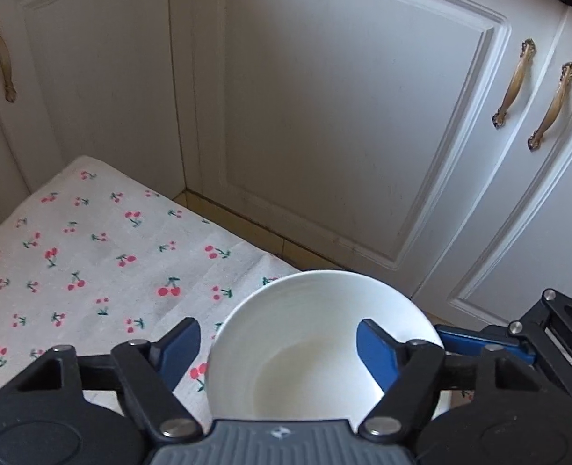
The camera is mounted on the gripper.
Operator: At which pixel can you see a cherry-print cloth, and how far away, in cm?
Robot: x=50, y=279, 21.5 cm
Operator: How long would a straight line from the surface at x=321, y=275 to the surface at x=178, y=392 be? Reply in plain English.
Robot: The estimated distance from the surface at x=178, y=392 to the surface at x=321, y=275 is 10.6 cm.
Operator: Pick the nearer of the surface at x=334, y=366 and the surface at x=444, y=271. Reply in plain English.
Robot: In the depth comparison of the surface at x=334, y=366 and the surface at x=444, y=271, the closer one is the surface at x=334, y=366.
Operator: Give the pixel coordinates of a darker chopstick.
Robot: I don't see any darker chopstick in this image.
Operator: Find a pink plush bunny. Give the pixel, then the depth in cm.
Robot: I can't spot any pink plush bunny.
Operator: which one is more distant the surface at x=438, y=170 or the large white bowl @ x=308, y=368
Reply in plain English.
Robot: Of the surface at x=438, y=170 and the large white bowl @ x=308, y=368, the one with the larger depth is the surface at x=438, y=170.
